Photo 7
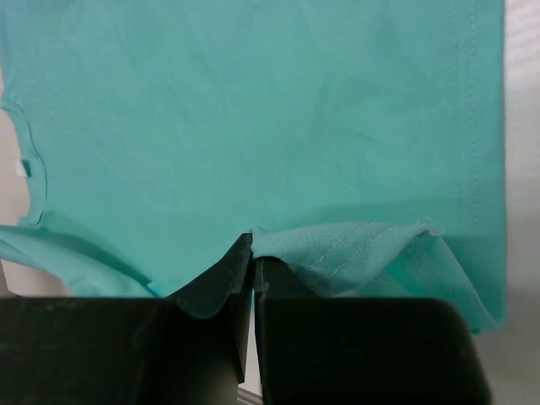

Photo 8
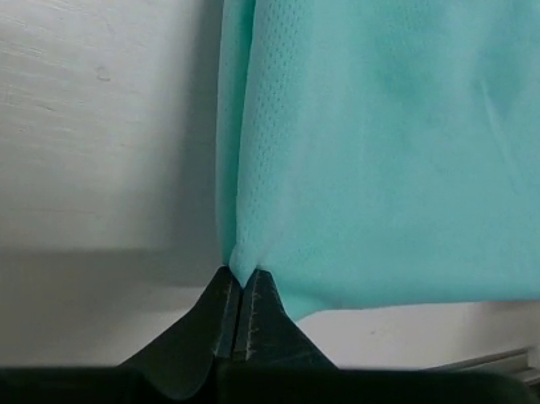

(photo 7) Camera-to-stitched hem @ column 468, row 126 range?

14.5 cm from the camera.

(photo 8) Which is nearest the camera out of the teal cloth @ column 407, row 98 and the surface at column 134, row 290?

The closer one is the surface at column 134, row 290.

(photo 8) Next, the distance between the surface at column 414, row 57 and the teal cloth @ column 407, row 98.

Approximately 1.5 cm.

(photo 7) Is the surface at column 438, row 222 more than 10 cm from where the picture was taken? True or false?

true

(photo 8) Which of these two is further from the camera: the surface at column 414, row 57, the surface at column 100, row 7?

The surface at column 414, row 57 is further.

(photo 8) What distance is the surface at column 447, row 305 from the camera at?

It's roughly 30.5 cm from the lens.

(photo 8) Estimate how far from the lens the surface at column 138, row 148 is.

Its depth is about 14.3 cm.

